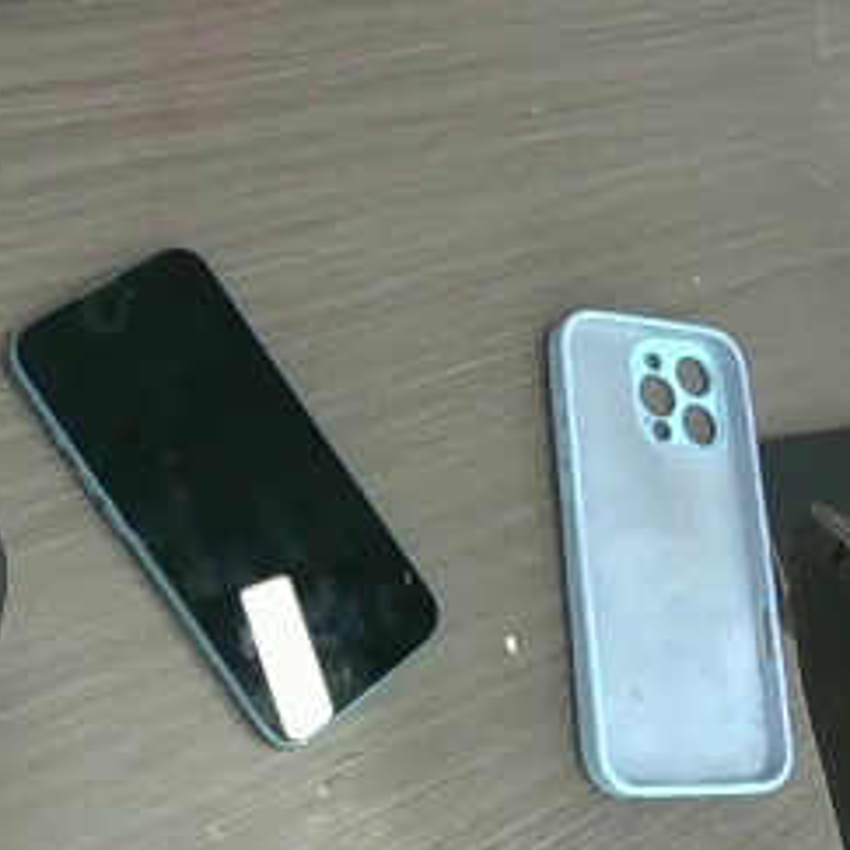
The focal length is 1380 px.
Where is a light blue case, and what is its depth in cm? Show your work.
Location: (666, 526)
Endpoints: (648, 320), (691, 794)
Apparent size = sqrt((691 - 648)^2 + (794 - 320)^2) = 476 px
Actual size: about 16.7 cm
Distance = focal length * actual size / apparent size = 1380 * 16.7 / 476 = 48.4 cm
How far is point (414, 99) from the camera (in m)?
0.50
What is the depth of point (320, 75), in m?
0.48
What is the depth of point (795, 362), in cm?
54.5
